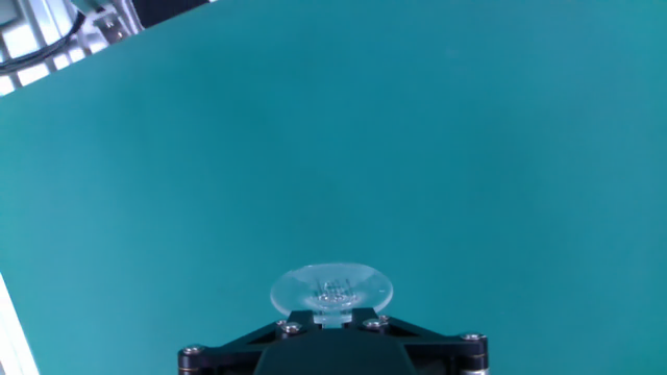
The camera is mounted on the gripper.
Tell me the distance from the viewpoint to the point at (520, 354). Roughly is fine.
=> ~46 centimeters.
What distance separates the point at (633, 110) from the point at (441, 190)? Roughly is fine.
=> ~21 centimeters.
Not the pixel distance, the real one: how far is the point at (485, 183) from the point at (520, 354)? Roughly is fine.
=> ~17 centimeters.
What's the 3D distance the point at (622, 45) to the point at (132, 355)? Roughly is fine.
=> ~59 centimeters.
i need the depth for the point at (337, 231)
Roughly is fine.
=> ~48 centimeters.
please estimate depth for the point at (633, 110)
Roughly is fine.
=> ~48 centimeters.
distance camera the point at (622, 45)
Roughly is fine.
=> ~48 centimeters.
